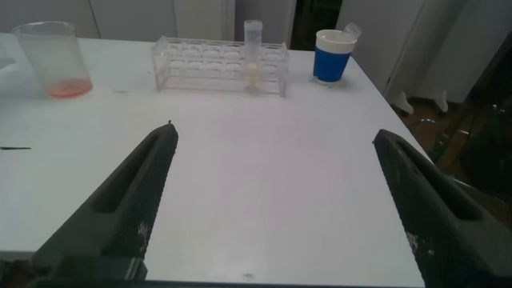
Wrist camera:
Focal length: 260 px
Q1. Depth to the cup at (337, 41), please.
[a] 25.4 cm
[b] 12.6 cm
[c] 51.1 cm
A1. c

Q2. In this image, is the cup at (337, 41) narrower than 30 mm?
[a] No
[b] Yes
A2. a

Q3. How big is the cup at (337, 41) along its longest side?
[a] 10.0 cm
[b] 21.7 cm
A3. a

